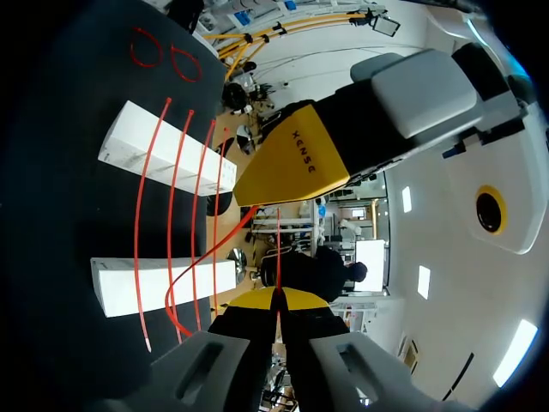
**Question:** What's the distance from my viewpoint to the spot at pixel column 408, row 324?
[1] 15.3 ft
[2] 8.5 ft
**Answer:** 2

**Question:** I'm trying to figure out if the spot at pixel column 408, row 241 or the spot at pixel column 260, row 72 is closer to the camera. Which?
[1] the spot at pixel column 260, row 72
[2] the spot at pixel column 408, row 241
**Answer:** 1

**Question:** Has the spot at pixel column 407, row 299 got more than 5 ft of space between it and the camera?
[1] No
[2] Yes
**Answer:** 2

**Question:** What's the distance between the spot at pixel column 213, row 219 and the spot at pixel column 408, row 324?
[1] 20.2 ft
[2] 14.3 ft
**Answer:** 2

